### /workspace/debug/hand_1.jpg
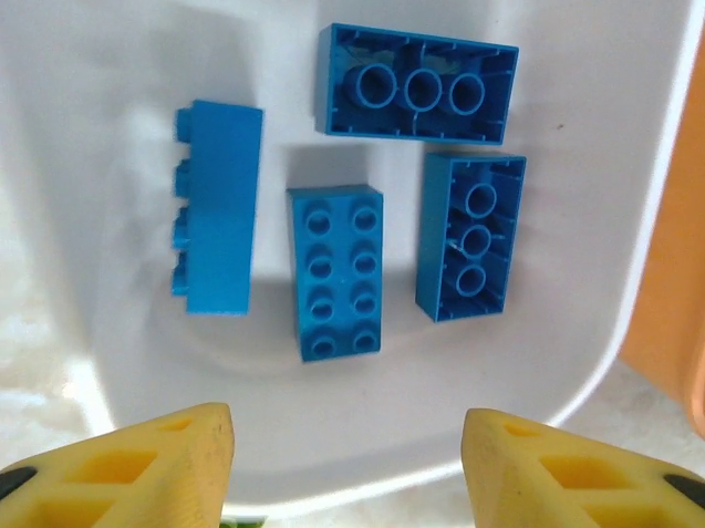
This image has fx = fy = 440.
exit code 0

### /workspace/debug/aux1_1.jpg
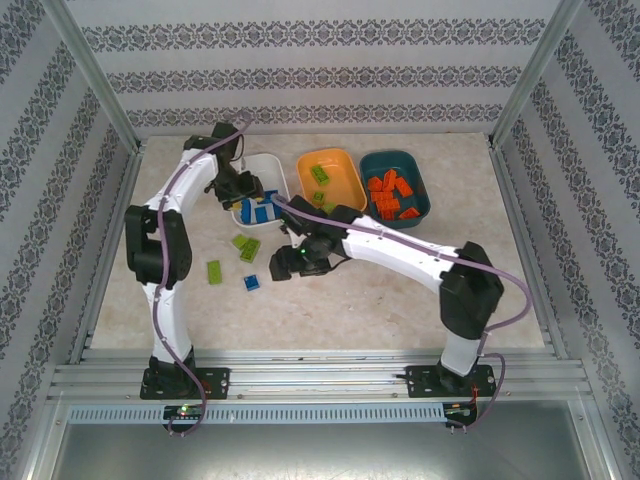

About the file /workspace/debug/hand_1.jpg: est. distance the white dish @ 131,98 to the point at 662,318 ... 22 cm.
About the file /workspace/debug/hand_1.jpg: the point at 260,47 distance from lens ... 14 cm.
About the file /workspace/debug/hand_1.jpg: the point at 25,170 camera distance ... 11 cm.
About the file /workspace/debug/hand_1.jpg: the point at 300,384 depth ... 18 cm.
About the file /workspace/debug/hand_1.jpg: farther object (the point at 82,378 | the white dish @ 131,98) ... The white dish @ 131,98.
